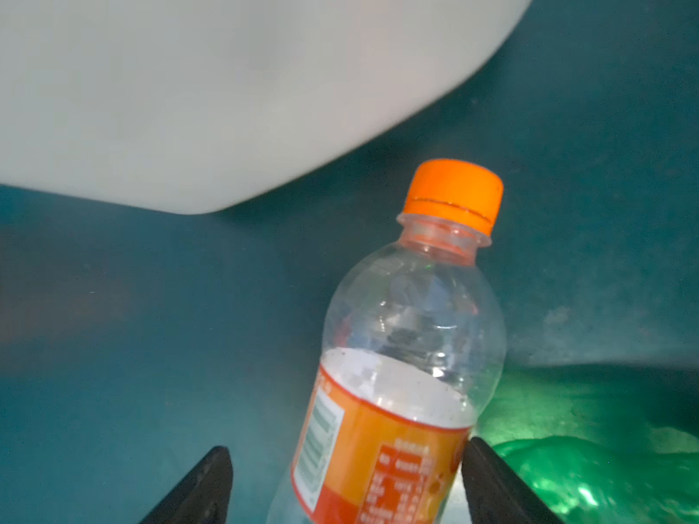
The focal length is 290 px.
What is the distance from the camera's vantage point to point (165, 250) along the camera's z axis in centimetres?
16.7

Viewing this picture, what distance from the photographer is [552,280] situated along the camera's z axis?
0.399ft

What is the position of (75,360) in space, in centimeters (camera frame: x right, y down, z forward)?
(-18.1, 6.1, 18.3)

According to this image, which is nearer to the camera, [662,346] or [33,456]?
[662,346]

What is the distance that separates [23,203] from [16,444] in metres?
0.163

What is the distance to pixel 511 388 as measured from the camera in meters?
0.122

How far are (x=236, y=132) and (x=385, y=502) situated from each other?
0.106 m

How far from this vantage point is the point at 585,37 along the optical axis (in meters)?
0.124

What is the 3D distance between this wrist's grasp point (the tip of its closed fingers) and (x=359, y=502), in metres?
0.014

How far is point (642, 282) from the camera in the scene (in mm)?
115

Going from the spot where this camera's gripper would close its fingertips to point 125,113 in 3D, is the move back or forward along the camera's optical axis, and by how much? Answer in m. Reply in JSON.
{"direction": "back", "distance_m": 0.021}

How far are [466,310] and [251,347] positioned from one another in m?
0.113

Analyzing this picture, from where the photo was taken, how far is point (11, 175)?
7.5 centimetres

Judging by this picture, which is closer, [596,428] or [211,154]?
[211,154]

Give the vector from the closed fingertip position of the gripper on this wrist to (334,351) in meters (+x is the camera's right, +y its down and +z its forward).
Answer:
(-0.001, -0.032, 0.004)

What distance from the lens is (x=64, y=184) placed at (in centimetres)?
8.4

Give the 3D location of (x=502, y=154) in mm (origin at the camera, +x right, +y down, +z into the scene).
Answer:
(63, -41, 129)

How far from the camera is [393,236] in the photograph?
0.137m

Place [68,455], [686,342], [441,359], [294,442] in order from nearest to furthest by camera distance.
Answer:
[441,359] → [686,342] → [294,442] → [68,455]

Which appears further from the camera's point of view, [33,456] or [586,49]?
[33,456]

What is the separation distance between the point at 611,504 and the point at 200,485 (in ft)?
0.452

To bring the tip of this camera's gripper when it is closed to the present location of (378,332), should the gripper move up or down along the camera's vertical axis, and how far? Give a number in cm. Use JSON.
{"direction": "up", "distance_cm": 3.9}

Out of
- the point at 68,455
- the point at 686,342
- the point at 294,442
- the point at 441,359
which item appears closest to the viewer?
the point at 441,359

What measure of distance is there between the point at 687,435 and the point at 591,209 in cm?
8.5

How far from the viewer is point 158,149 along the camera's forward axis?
0.083 meters

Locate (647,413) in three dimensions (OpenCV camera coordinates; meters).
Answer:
(0.114, 0.054, 0.111)

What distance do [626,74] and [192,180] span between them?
6.45 inches
